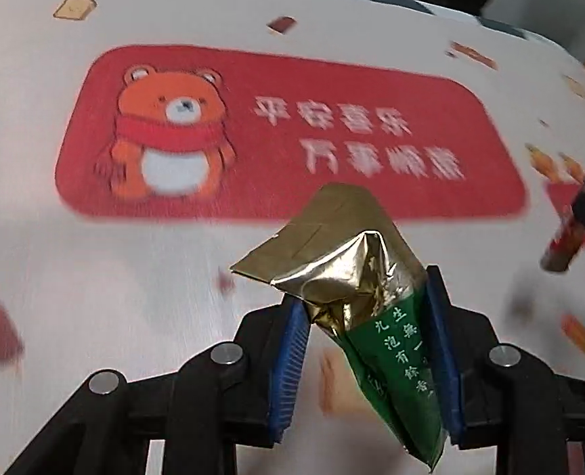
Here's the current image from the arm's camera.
The range from the camera to the spot at x=118, y=402 is 74 mm.
Along the camera's viewing axis, the spot at x=405, y=57 is 405 mm out.
Comparing the spot at x=256, y=197 and the spot at x=182, y=274, the more distant object is the spot at x=256, y=197.
Of the spot at x=486, y=134 and the spot at x=75, y=208, the camera is closer to the spot at x=75, y=208.
Seen from the camera, the spot at x=412, y=120 lies at a depth of 351 mm.
Taking depth into account, the spot at x=412, y=120 and the spot at x=182, y=274 are 240 mm apart.
